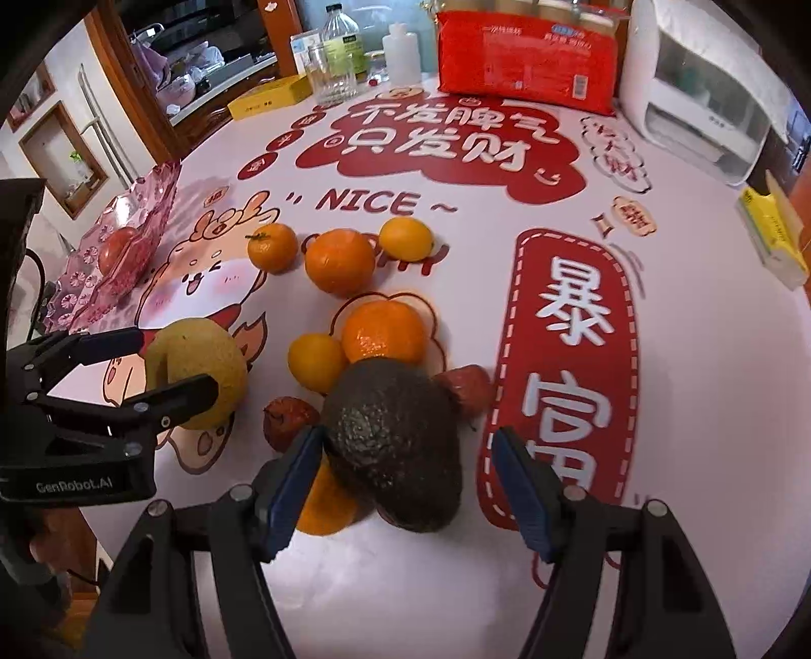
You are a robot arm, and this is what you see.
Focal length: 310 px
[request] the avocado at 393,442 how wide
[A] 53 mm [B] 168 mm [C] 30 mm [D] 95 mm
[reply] [A]
